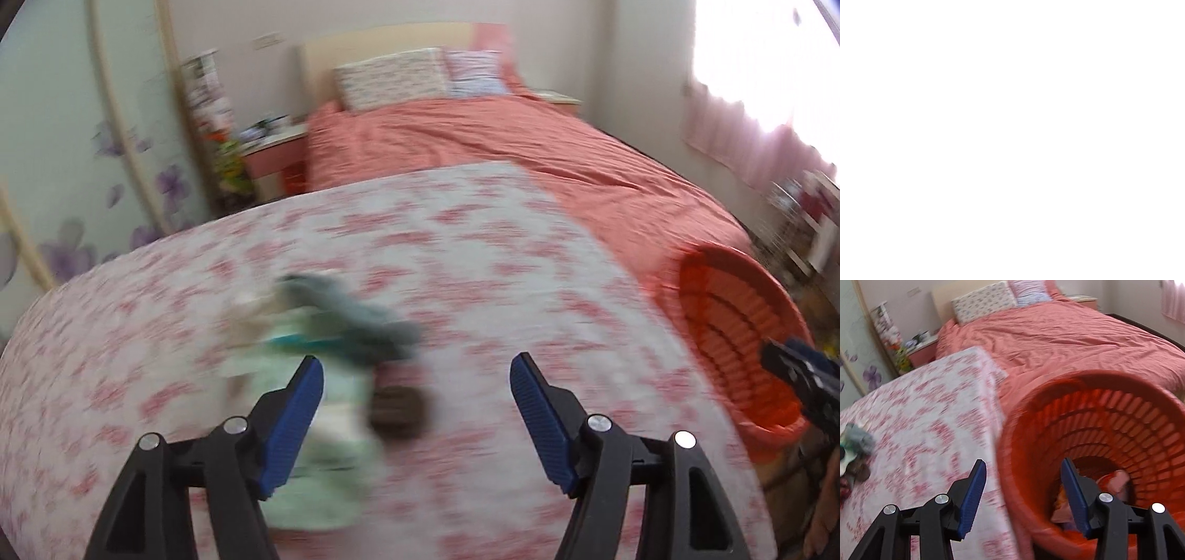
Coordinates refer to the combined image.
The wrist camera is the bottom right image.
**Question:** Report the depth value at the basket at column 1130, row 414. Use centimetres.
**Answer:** Approximately 28.1 cm.

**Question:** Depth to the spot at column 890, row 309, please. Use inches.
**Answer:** Looks like 62.3 in.

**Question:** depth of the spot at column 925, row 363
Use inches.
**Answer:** Its depth is about 72.4 in.

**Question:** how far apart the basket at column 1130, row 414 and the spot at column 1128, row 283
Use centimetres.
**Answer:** 279.0 cm

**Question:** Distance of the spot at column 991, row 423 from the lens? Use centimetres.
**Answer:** It's roughly 25.0 cm from the lens.

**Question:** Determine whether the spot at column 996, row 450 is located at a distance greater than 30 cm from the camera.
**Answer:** No.

